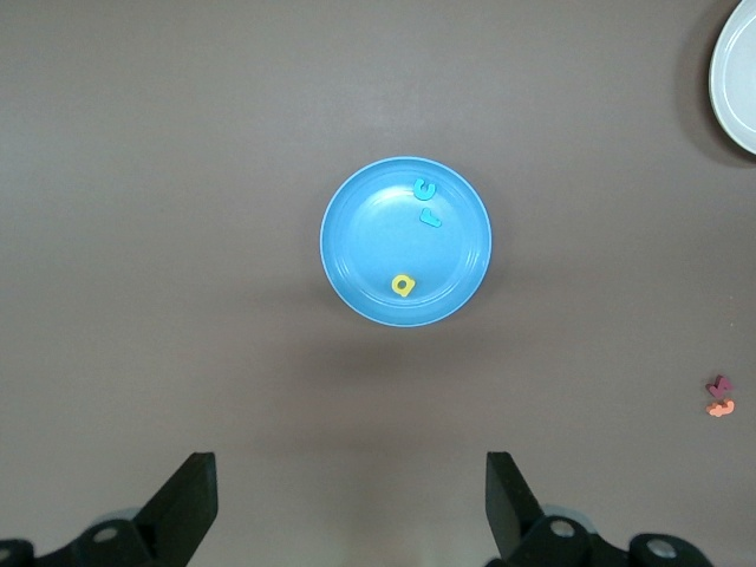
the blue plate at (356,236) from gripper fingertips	40 cm
